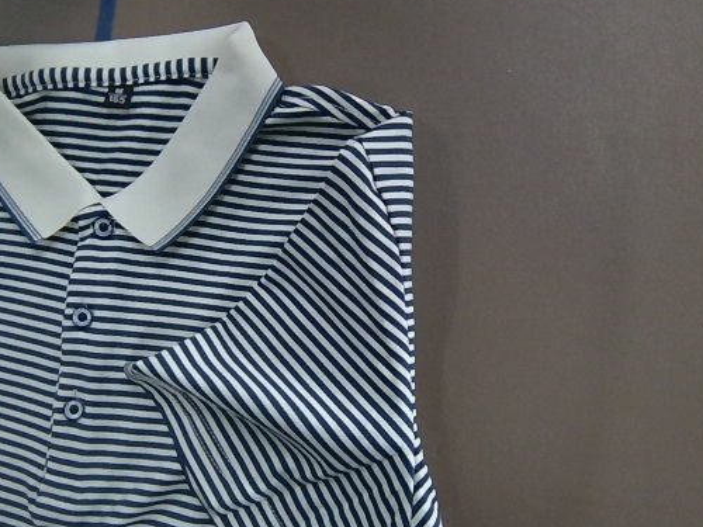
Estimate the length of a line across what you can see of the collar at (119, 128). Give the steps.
Actual size ≈ 11.0 cm
Edges: (111, 41), (130, 231)
Size in pixels = √((130 − 111)² + (231 − 41)²) = 191 px
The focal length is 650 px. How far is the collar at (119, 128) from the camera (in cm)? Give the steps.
Distance = focal length × actual size / size in pixels = 650 × 11.0 / 191 = 37.4 cm
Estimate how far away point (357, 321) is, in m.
0.313
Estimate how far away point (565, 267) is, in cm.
31.4
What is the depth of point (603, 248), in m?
0.311
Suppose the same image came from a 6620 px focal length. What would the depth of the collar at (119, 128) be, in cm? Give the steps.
Distance = focal length × actual size / size in pixels = 6620 × 11.0 / 191 = 381.3 cm
